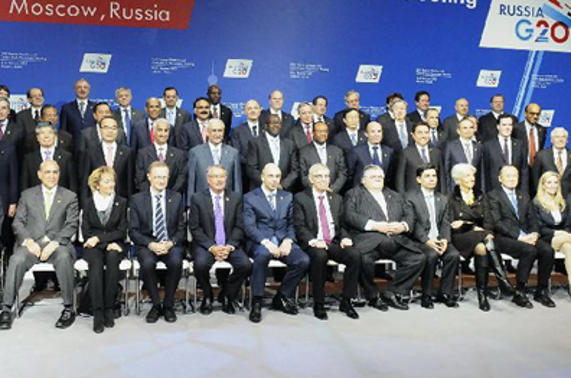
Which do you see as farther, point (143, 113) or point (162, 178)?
point (143, 113)

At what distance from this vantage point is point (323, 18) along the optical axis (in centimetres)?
877

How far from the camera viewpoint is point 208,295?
18.7 ft

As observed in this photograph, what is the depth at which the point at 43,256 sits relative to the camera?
544 cm

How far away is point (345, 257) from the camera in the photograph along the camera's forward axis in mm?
5888

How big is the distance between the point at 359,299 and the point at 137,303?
5.83ft

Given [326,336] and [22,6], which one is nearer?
[326,336]

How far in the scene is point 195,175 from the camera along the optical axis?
6.34 m

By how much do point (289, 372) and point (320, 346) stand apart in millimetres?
569

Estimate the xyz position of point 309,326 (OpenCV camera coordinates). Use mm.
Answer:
(166, 977, 5429)

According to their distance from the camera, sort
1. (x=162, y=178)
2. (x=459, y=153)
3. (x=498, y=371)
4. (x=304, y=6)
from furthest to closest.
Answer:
(x=304, y=6)
(x=459, y=153)
(x=162, y=178)
(x=498, y=371)

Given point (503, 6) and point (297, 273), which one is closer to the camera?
point (297, 273)

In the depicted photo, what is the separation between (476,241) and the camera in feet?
20.5

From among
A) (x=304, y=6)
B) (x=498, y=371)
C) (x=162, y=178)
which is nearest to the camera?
(x=498, y=371)

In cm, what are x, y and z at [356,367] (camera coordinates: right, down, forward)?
(42, 105, 455)

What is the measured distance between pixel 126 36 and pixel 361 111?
2.72 meters

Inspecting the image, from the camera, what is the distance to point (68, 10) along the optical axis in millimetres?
7982

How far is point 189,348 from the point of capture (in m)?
4.84

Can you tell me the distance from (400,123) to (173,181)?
2494 mm

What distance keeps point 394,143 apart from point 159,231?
107 inches

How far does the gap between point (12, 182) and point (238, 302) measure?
2170 millimetres

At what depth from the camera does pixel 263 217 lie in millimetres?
5967

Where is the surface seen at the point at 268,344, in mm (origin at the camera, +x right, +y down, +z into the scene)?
(-111, 1011, 4979)
